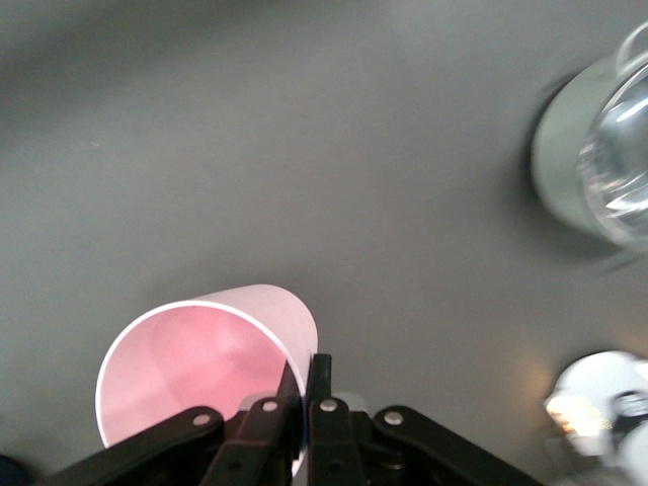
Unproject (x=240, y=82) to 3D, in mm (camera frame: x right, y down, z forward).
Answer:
(-118, -222, 535)

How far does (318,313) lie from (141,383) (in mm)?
493

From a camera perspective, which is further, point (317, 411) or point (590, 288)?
point (590, 288)

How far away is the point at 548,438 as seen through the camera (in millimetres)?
727

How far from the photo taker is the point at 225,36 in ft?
1.698

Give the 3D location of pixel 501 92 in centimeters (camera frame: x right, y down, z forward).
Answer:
(24.5, -21.3, 54.4)

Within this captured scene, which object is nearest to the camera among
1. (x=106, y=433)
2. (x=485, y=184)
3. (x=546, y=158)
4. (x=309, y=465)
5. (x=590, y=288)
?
(x=309, y=465)

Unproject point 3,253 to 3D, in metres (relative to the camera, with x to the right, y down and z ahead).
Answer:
(-0.497, 0.014, 0.596)

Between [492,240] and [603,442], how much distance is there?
0.352m

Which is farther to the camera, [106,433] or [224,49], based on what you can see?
[224,49]

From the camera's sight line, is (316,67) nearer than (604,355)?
Yes

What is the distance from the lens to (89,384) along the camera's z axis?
669 millimetres

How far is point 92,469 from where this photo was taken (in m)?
0.092

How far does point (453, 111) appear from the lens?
551 mm

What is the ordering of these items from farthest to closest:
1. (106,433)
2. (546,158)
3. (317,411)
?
(546,158) > (106,433) > (317,411)

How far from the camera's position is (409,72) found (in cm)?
53.4

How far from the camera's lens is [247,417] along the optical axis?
0.377 feet

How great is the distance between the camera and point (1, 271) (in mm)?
605

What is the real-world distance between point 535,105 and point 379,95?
0.222 m

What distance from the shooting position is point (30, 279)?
2.000 ft

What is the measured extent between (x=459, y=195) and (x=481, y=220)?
54 mm

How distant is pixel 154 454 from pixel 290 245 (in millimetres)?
512

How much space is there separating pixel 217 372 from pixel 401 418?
0.115 m
